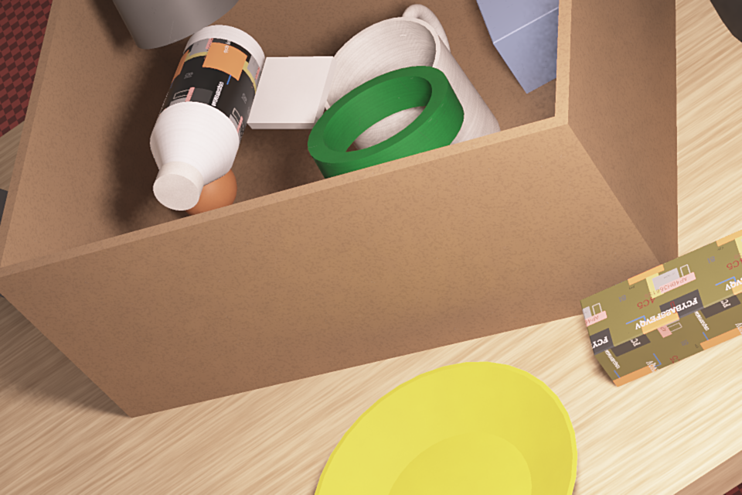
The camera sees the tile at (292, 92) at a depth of 4.7 feet.
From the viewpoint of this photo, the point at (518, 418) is 4.3 feet away.
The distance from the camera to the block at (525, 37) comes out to 4.7 feet.
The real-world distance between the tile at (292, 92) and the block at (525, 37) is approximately 0.5 feet.
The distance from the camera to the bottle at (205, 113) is 4.5 feet.
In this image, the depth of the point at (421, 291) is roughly 4.4 feet.
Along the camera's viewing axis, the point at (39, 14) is 10.0 feet out.
